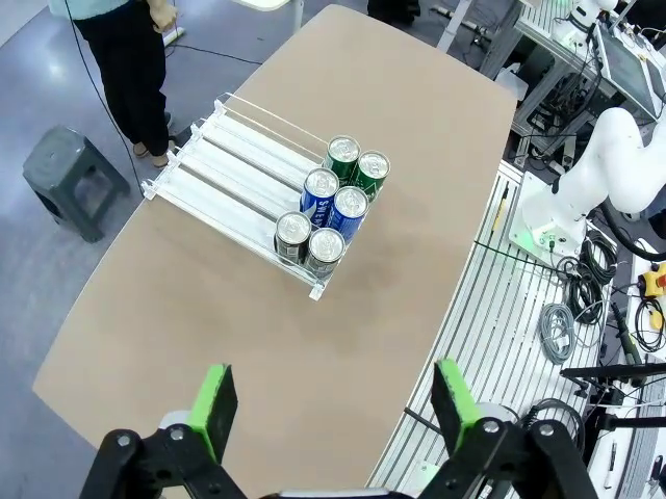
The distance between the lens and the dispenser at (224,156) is 68.9 cm.
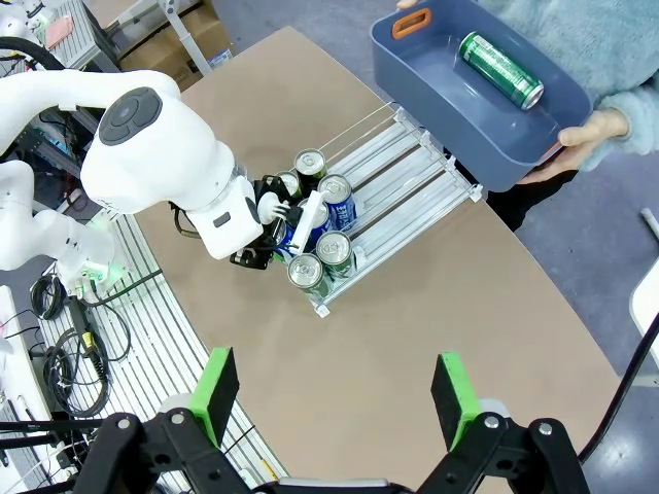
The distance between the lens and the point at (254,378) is 64.5 cm.
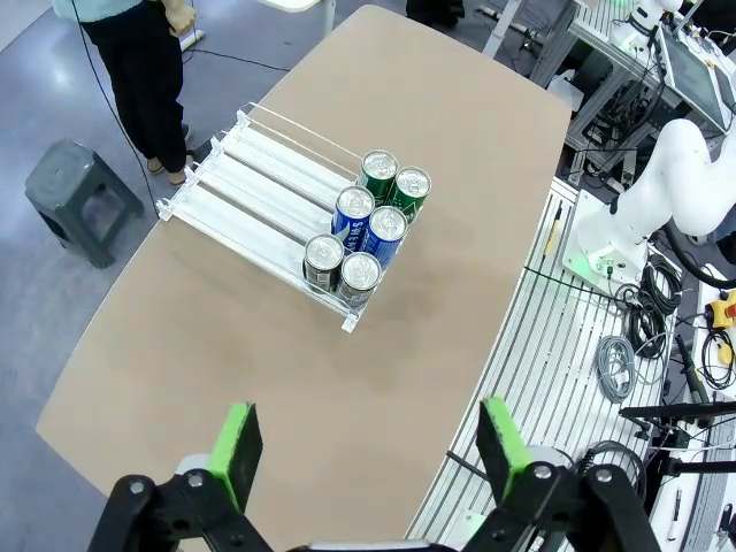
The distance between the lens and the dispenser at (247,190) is 67.8 cm.
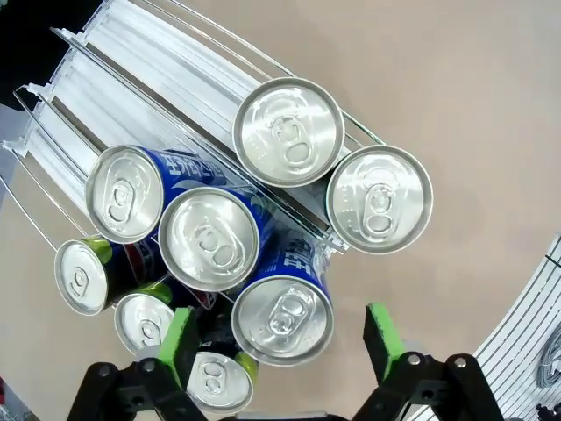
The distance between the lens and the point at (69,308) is 32.2 cm.
